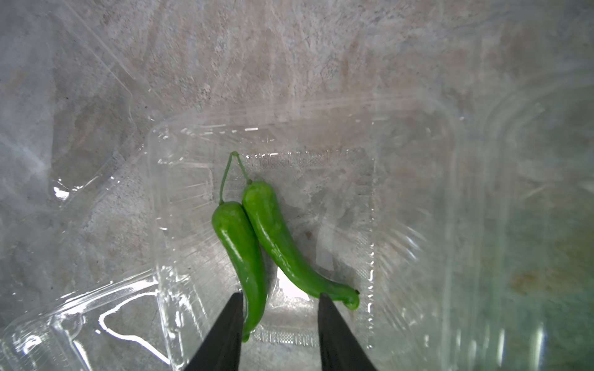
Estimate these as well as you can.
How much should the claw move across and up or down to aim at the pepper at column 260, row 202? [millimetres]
left: 16, up: 22
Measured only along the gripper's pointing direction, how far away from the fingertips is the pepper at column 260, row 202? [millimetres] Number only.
47
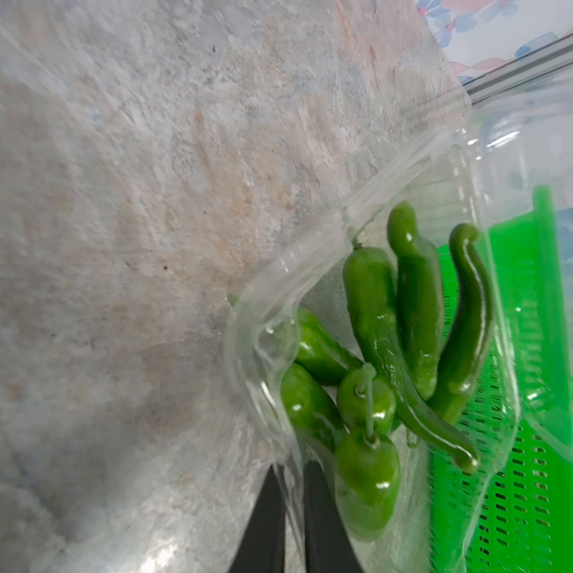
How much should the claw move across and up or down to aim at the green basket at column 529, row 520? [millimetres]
right: 158, down: 137
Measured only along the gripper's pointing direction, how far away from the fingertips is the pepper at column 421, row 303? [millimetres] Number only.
52
